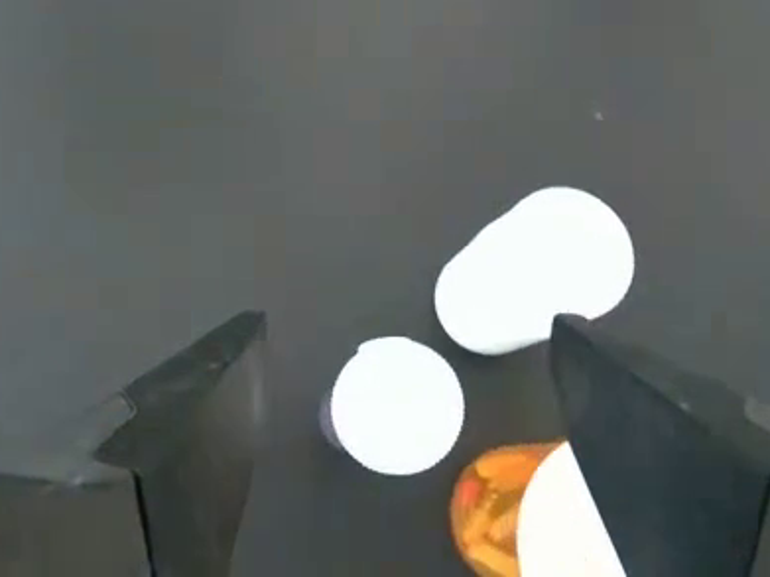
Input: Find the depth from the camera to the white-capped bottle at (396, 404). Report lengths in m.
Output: 0.129
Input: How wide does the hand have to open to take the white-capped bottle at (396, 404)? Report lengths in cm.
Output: 2.7
